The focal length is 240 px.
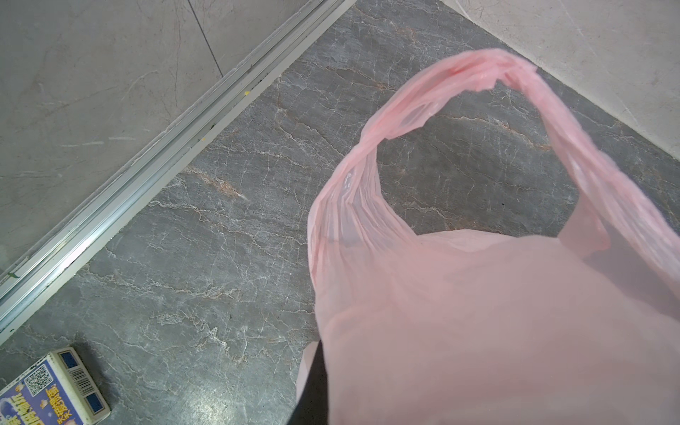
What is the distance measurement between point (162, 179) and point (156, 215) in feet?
0.114

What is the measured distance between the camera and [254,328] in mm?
209

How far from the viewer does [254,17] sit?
0.316 meters

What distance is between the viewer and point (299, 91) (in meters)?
0.280

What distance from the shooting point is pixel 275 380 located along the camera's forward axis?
0.657 feet

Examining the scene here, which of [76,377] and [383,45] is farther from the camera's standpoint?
[383,45]

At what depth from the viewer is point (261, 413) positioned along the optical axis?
0.635 ft

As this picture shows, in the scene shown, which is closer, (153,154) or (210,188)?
(210,188)

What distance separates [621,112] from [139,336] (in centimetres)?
60.6

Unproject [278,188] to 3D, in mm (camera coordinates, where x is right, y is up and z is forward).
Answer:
(-63, 13, 246)

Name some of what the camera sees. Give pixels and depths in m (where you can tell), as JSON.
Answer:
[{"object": "small printed box", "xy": [51, 390]}, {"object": "dark floor", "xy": [220, 239], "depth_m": 0.227}]

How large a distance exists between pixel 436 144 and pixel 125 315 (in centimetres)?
34.1

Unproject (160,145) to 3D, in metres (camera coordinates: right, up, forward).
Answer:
(-0.224, 0.065, 0.298)

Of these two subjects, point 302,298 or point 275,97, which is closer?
point 302,298

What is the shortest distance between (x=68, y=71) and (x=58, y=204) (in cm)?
13.7

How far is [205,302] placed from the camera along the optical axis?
21.1 centimetres

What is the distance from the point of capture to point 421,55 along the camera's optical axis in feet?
1.027

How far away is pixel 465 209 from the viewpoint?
260mm
